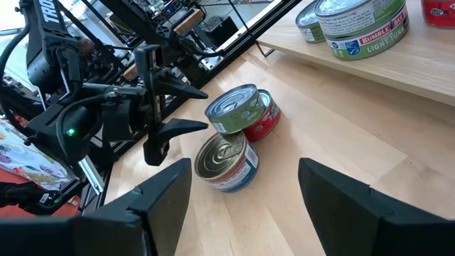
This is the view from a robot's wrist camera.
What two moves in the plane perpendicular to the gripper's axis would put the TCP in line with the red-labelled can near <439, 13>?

To line the gripper up with the red-labelled can near <439, 13> in its own frame, it should move 19.6 centimeters right and 8.1 centimeters up.

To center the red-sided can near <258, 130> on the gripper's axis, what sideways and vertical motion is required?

The in-plane displacement from the gripper axis to the red-sided can near <258, 130> amounts to 3.8 centimeters right and 6.9 centimeters down.

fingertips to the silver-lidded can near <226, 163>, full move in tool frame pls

You'd move 1.0 centimeters left, 9.4 centimeters down and 17.0 centimeters forward.

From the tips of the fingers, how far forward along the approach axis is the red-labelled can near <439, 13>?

15.1 centimeters along the approach axis.

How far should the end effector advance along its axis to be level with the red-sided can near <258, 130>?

Approx. 22.3 centimeters.

